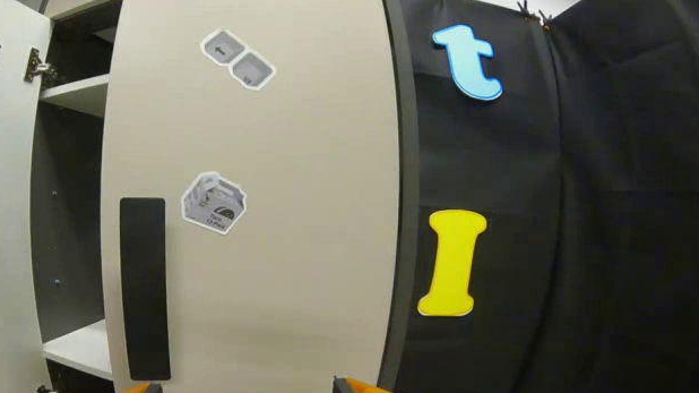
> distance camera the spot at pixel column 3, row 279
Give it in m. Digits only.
0.305
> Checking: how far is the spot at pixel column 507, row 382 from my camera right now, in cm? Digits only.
90.8
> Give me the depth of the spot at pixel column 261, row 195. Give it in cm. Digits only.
32.4
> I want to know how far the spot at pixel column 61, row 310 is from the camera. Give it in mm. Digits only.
418
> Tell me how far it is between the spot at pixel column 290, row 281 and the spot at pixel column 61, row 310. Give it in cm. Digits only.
43.2
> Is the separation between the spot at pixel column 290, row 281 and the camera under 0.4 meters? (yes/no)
Yes.
